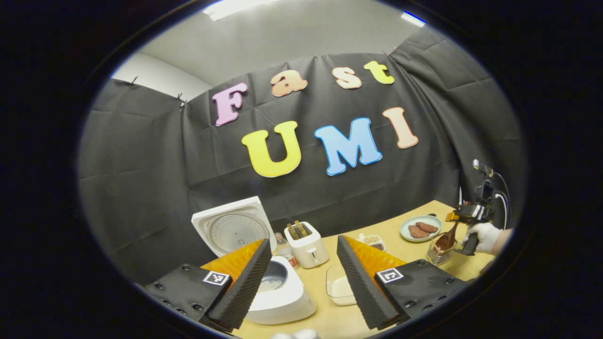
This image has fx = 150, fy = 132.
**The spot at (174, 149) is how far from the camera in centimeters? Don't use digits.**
Seventy-nine centimetres

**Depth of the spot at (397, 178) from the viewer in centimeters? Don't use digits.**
Seventy-six centimetres

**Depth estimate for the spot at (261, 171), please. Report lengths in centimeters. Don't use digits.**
Eighty-seven centimetres

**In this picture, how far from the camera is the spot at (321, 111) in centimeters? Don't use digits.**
Eighty-seven centimetres

